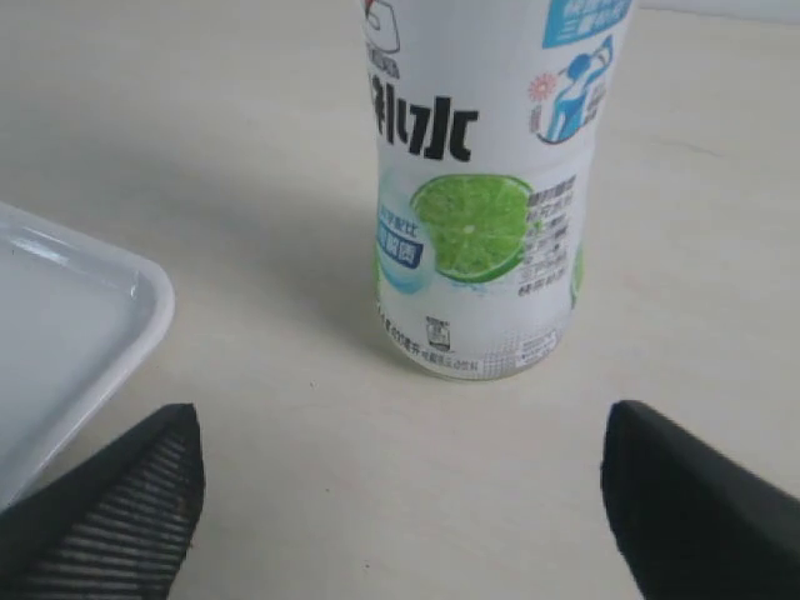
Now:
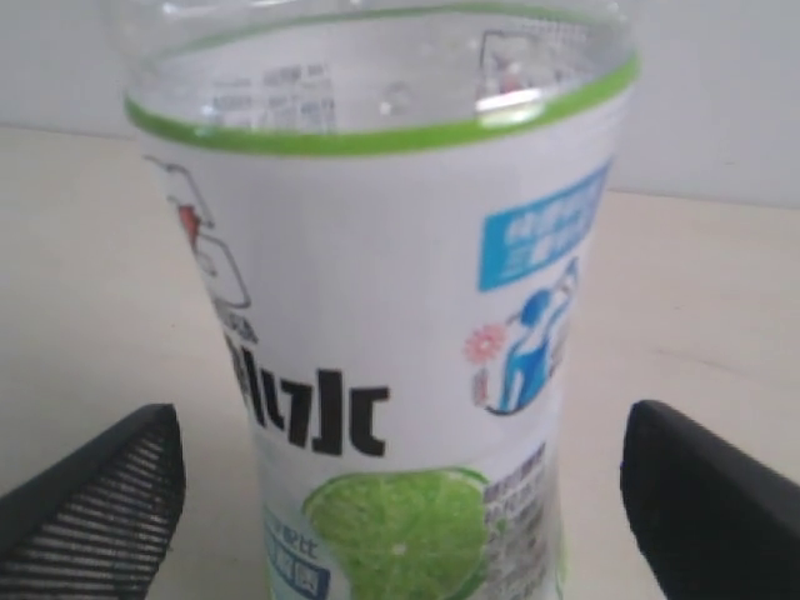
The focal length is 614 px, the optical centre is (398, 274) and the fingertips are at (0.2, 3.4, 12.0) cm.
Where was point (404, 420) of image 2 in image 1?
[485, 137]
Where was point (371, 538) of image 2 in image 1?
[453, 220]
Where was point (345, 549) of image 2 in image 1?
[435, 227]
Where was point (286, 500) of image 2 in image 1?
[400, 197]
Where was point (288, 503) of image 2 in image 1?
[400, 199]
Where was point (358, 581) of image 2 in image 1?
[441, 250]
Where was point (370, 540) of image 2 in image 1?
[452, 222]
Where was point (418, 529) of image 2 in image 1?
[483, 216]
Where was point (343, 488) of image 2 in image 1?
[440, 184]
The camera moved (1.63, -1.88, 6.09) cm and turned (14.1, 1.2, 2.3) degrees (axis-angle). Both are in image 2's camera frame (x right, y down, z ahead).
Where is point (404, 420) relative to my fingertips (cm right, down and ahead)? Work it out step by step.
Same point in image 1: (485, 137)
Lens distortion: small
Corrected for the turn = (485, 137) rotated by (-14.1, -1.2, -2.3) degrees = (467, 287)
Parallax in y = 287 − 420 = -133 px
Pixels from centre = 287 − 274 = 13 px
Depth = (focal length × move down − pixels from centre × move ahead) ÷ parallax = (614 × (-1.88) − 13 × 6.09) ÷ (-133) = (-1154.32 − 79.17) ÷ (-133) = -1233.49 ÷ (-133) = 9.3 cm
Right of the camera = (x − centre x) × depth ÷ focal length = (404 − 398) × 9.3 ÷ 614 = 0.1 cm
Down from the camera = (y − centre y) × depth ÷ focal length = (420 − 274) × 9.3 ÷ 614 = 2.2 cm
From the fingertips = (right, down, depth) − fingertips = (0.1, 2.2, 9.3) − (0.2, 3.4, 12.0) = (-0.1, -1.2, -2.7) cm
Between the fingers? no
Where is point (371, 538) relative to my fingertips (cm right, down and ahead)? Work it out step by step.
Same point in image 1: (453, 220)
Lens distortion: small
Corrected for the turn = (453, 220) rotated by (-14.1, -1.2, -2.3) degrees = (441, 370)
Parallax in y = 370 − 538 = -168 px
Pixels from centre = 370 − 274 = 96 px
Depth = (focal length × move down − pixels from centre × move ahead) ÷ parallax = (614 × (-1.88) − 96 × 6.09) ÷ (-168) = (-1154.32 − 584.64) ÷ (-168) = -1738.96 ÷ (-168) = 10.4 cm
Right of the camera = (x − centre x) × depth ÷ focal length = (371 − 398) × 10.4 ÷ 614 = -0.5 cm
Down from the camera = (y − centre y) × depth ÷ focal length = (538 − 274) × 10.4 ÷ 614 = 4.5 cm
From the fingertips = (right, down, depth) − fingertips = (-0.5, 4.5, 10.4) − (0.2, 3.4, 12.0) = (-0.7, 1.1, -1.6) cm
Between the fingers? yes
